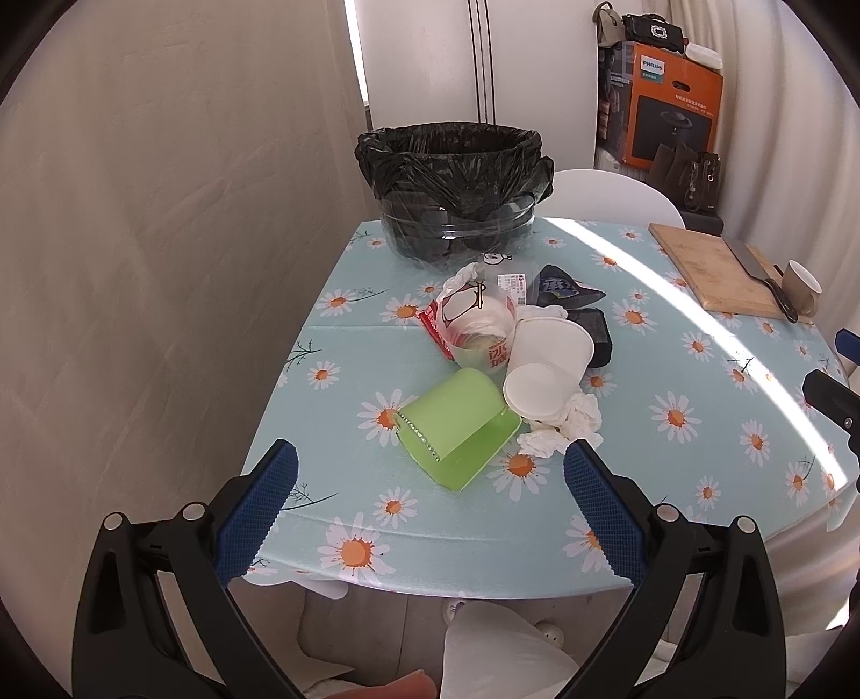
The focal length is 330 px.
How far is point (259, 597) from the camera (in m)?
0.536
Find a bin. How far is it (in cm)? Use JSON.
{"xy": [457, 188], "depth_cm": 34.5}
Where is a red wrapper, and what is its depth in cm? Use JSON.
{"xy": [438, 336], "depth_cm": 36.4}
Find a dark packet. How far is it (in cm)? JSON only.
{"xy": [559, 285], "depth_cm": 32.8}
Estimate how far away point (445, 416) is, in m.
0.261
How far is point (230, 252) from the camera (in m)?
0.522
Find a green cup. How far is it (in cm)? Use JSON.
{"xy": [457, 425], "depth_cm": 25.9}
